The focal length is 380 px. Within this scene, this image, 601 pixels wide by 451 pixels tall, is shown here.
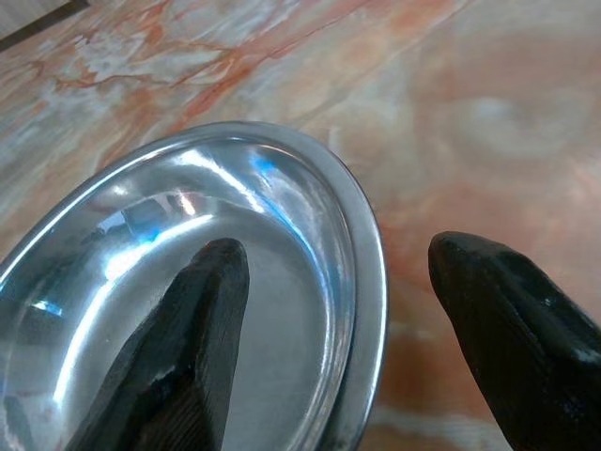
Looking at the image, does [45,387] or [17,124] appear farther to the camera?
[17,124]

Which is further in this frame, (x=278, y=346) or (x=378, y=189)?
(x=378, y=189)

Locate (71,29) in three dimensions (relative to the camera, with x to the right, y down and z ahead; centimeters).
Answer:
(-35.1, -29.7, 57.7)

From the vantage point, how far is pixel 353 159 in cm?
18.1

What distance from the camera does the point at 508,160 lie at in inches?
5.88

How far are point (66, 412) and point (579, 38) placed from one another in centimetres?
27.6

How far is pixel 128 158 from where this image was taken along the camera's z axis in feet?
0.57

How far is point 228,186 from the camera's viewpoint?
0.16 metres

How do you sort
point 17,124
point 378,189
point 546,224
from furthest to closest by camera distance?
point 17,124 → point 378,189 → point 546,224

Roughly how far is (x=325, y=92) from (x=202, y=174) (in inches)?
3.91

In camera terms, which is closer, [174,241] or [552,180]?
[552,180]

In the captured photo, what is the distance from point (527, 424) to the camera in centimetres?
6.5

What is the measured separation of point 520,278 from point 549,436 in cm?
2.6

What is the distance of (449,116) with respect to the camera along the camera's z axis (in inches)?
6.92

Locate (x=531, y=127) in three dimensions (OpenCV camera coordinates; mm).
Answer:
(96, -39, 155)

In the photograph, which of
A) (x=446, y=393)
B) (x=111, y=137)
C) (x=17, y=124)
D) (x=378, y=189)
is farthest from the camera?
(x=17, y=124)

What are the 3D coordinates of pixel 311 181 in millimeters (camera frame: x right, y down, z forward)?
(4, -14, 129)

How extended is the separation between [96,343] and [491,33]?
250 mm

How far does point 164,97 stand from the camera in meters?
0.30

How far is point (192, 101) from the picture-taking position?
0.925ft

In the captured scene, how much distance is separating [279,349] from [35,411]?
102mm

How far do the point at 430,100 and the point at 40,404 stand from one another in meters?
0.22

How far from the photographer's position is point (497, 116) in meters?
0.17
